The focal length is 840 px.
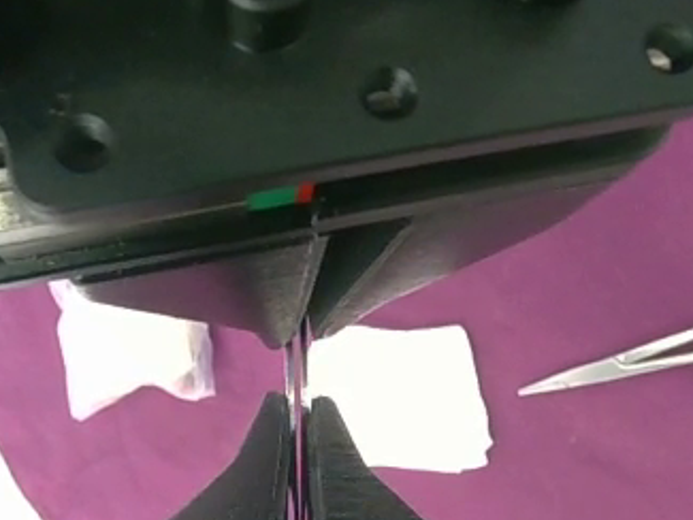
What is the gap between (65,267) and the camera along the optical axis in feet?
0.210

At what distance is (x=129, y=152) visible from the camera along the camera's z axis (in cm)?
5.3

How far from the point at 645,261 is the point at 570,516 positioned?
88 mm

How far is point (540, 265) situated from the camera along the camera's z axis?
10.72 inches

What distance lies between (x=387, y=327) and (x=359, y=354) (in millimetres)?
15

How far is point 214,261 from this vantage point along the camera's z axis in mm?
71

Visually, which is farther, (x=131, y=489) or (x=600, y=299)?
(x=131, y=489)

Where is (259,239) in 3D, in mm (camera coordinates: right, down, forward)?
(-7, -2, 69)

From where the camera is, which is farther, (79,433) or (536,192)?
(79,433)

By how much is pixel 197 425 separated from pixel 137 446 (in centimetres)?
4.7

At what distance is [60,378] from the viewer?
1.436 ft

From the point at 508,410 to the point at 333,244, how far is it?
0.692ft

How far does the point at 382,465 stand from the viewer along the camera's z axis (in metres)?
0.305

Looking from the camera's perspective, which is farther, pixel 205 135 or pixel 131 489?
pixel 131 489

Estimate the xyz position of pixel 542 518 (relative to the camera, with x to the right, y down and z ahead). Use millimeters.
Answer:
(66, 87, 278)

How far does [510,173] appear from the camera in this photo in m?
0.066

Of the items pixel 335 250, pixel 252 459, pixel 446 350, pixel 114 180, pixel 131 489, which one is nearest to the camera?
pixel 114 180

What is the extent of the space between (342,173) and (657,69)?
0.075ft

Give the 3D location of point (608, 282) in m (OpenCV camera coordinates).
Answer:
(0.080, 0.007, 0.260)

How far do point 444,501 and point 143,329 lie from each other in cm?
15.0

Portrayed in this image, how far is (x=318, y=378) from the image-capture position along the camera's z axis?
0.319 metres

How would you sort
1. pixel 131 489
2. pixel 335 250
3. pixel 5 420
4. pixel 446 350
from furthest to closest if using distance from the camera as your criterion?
pixel 5 420
pixel 131 489
pixel 446 350
pixel 335 250

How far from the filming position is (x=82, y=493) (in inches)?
17.11
